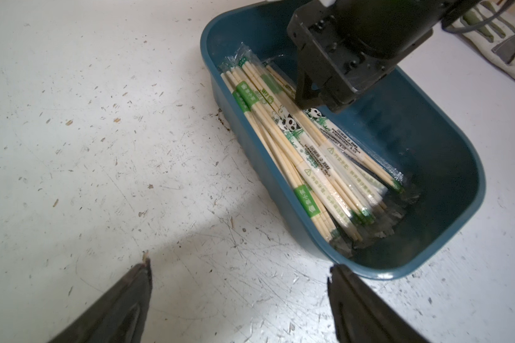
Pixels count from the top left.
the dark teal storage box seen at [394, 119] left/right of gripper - right
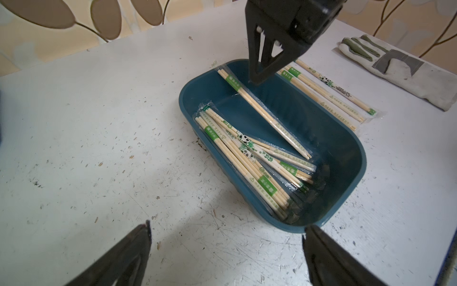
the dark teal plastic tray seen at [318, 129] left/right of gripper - right
